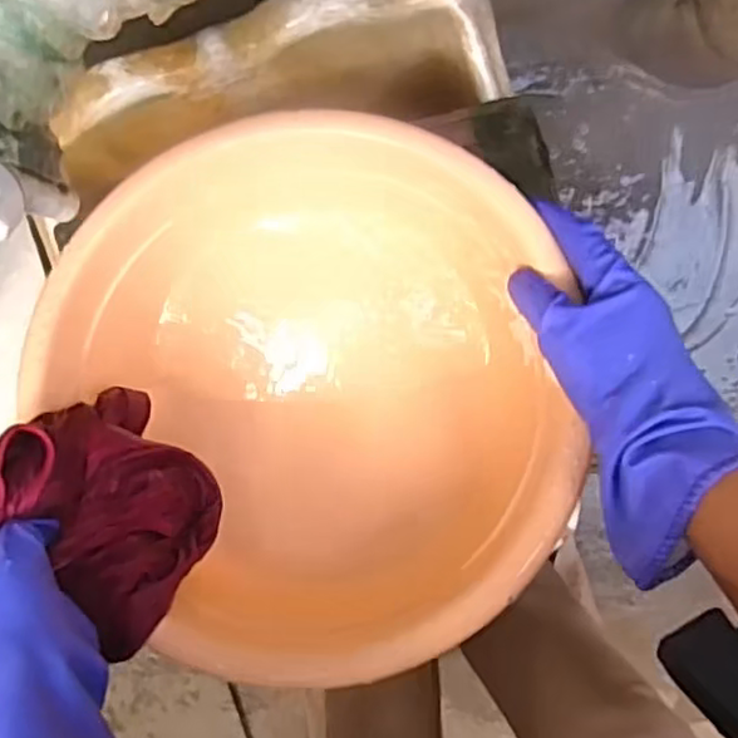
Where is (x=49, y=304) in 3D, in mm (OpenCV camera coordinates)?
(-214, -43, 522)

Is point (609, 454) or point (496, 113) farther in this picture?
point (496, 113)

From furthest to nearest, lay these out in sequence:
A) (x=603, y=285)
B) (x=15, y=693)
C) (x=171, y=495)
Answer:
(x=171, y=495)
(x=603, y=285)
(x=15, y=693)

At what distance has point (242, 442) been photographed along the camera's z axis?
25.47 inches

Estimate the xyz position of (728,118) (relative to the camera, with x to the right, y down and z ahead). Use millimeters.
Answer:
(443, -310, 1036)

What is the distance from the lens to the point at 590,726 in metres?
0.622

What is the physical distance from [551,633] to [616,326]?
20.26 inches

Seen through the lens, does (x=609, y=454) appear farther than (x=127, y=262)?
No

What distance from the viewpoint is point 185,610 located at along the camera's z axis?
0.479m

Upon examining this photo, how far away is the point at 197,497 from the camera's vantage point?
532 millimetres

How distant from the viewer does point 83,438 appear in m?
0.485

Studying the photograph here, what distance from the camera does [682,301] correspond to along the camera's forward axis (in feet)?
3.511

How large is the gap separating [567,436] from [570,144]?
68.1cm

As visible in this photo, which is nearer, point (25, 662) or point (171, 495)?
point (25, 662)

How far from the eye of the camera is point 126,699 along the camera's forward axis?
113.5cm

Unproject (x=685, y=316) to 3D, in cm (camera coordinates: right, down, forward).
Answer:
(40.8, -6.7, 107.2)

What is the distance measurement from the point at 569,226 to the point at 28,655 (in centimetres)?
38.6

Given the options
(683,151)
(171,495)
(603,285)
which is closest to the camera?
(603,285)

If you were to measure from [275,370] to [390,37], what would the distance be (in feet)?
0.894

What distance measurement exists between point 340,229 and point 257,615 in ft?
1.060

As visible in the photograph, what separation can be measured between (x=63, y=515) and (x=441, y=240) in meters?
0.311

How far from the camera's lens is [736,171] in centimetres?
105.0

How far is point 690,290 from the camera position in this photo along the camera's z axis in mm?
1068
